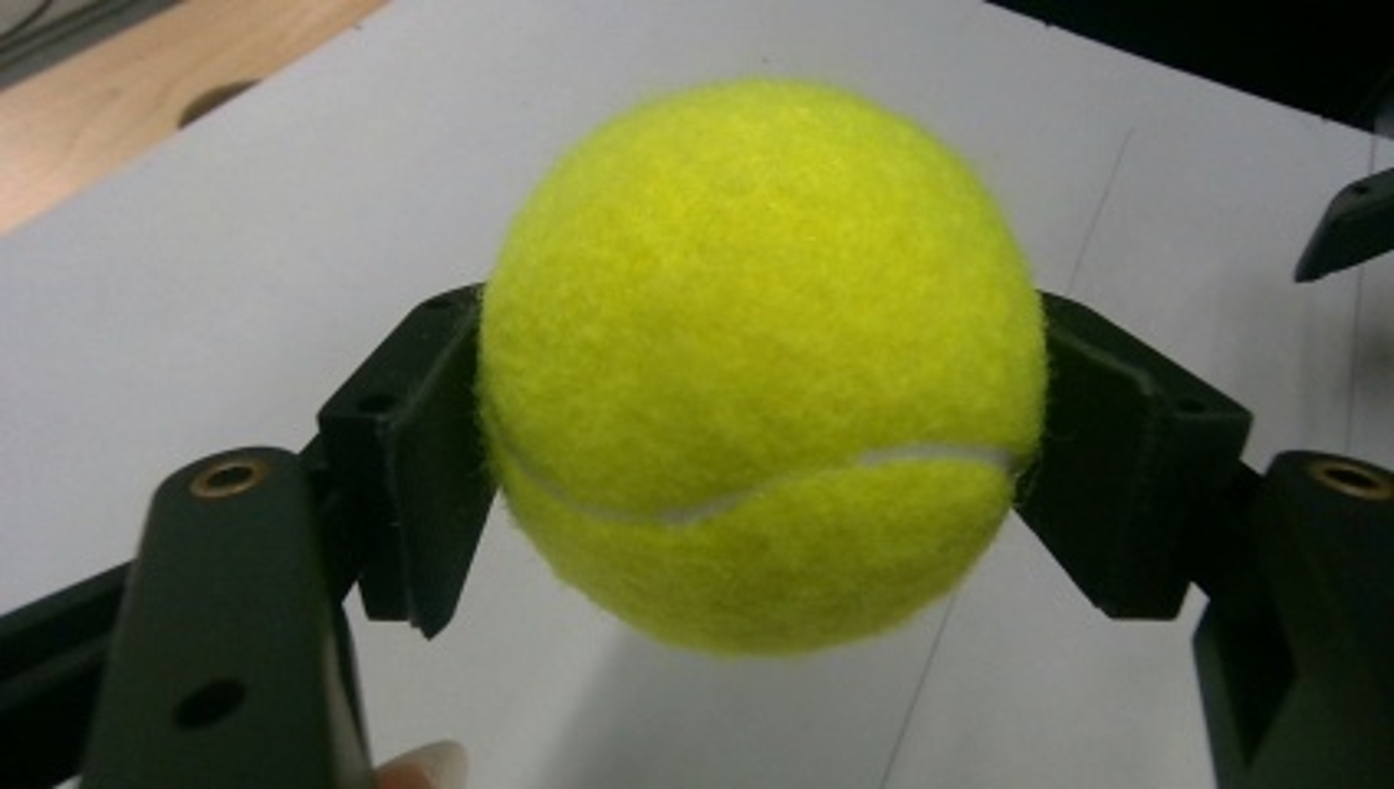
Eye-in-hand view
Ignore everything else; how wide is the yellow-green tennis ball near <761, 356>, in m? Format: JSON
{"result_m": 0.066}

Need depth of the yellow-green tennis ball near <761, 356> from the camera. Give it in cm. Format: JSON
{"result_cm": 7.0}

